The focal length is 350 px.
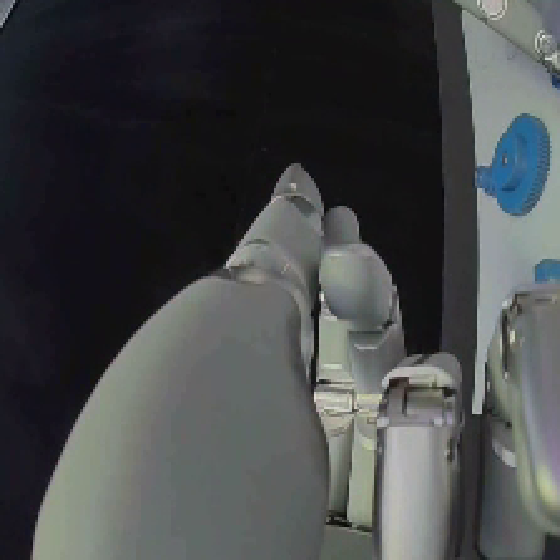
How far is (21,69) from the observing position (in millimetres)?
904

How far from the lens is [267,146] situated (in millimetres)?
686

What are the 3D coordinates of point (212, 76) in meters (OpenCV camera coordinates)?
(-0.160, -0.388, 0.761)

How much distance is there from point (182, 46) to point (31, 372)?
0.723 metres

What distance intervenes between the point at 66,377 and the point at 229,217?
1.371ft

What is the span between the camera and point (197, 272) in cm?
63.1

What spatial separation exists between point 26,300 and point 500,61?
0.896 metres

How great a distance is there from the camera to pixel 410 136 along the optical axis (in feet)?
2.160

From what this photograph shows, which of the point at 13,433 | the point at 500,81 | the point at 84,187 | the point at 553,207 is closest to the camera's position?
the point at 553,207

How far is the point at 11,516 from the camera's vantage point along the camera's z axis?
532 millimetres

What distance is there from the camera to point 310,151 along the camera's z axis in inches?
26.43

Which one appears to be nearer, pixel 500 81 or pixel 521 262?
pixel 521 262

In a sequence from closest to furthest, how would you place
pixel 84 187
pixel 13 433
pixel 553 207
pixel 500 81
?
pixel 553 207 → pixel 500 81 → pixel 13 433 → pixel 84 187

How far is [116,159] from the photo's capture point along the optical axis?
727 mm

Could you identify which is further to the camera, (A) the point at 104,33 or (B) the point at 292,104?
(A) the point at 104,33

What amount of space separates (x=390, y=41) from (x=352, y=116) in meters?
0.224

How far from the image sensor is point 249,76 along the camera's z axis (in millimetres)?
746

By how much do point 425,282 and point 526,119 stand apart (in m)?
0.422

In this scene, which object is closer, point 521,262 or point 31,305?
point 521,262

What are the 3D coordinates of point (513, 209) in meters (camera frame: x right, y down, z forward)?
(0.159, -0.042, 0.203)

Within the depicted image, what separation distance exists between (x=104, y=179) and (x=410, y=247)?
65.9 centimetres

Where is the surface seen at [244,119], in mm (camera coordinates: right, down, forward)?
(-75, -277, 712)

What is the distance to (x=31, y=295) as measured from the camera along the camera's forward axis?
66.3 centimetres
